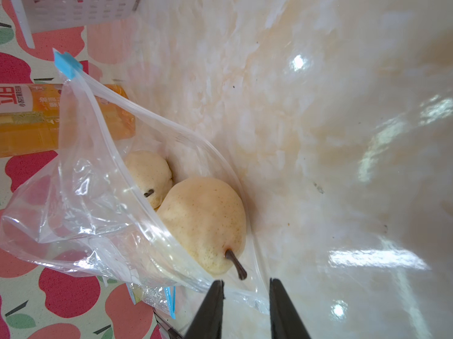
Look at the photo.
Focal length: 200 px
[request] Give your best guess for how wide the pear seen at column 200, row 211 is. Answer in centimetres.
[reply] 6.5
[request] Given the orange plastic bottle seen at column 8, row 117 and the pear seen at column 200, row 211, return the one farther from the camera.
[reply] orange plastic bottle
[request] The dark stem seen at column 229, row 255 — depth in centimetres?
[reply] 12.4
